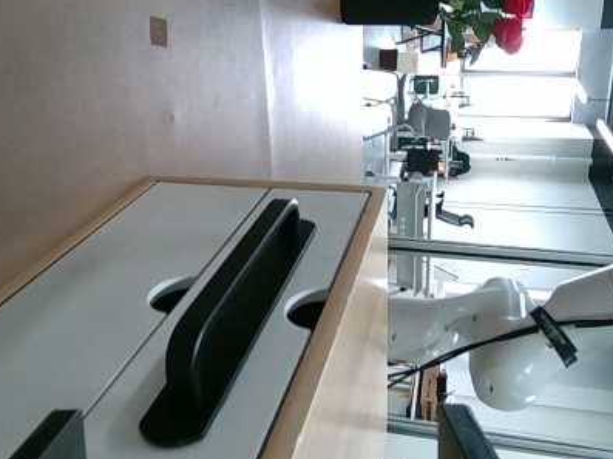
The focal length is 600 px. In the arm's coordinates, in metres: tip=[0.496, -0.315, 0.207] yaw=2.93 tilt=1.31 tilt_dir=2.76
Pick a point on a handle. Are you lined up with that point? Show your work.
Handle: pixel (199, 377)
Going straight down, the gripper lands: left of the image
Error right in the image ≈ 0.067 m
Error up in the image ≈ -0.035 m
Image right, in the arm's axes = (cos(yaw), sin(yaw)) = (cos(2.93), sin(2.93)) = (-0.978, 0.210)
Image up, in the arm's axes = (-sin(yaw), cos(yaw)) = (-0.210, -0.978)
Move = error right × image right + error up × image up = 0.067 × (-0.978, 0.210) + (-0.035) × (-0.210, -0.978) = (-0.058, 0.048) m
Goal = tip + move = (0.496, -0.315) + (-0.058, 0.048) = (0.438, -0.267) m
Length of the move = √((-0.058)² + 0.048²) = 0.075 m
Lined up (within 0.02 m)? 0.075 ≥ 0.02, so no
